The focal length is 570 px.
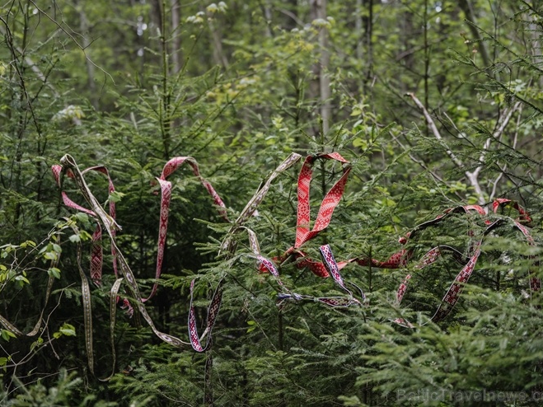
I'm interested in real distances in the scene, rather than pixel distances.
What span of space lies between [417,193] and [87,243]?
7.82ft

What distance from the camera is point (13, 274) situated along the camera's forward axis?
3182 mm

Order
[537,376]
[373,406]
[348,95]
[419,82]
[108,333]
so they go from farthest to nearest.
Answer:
[419,82] → [348,95] → [108,333] → [373,406] → [537,376]

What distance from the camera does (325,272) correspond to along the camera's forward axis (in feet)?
10.3

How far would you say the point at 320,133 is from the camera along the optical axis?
364 cm

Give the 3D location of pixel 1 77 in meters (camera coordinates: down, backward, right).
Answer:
(-0.98, -4.45, -2.10)

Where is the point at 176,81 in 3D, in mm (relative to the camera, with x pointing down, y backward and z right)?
(-1006, -4719, -784)

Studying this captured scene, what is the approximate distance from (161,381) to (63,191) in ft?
5.37

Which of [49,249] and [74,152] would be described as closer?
[49,249]

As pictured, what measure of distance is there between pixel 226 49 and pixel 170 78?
666 inches

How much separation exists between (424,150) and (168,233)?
213 cm

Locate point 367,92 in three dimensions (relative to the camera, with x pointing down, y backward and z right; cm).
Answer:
(-165, -848, 144)

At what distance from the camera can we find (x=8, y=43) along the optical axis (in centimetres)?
420

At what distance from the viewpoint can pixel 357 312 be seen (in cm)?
282

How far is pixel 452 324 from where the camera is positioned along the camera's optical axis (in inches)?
116

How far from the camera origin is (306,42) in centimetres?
922

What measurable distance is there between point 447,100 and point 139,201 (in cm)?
458

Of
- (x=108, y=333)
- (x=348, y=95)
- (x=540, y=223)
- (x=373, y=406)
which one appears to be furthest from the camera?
(x=348, y=95)

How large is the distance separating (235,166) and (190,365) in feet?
6.39

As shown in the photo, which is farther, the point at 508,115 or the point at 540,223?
the point at 508,115

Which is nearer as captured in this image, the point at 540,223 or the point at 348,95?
the point at 540,223

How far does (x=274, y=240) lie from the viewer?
3.41 m

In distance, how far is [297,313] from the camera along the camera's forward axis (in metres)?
3.21
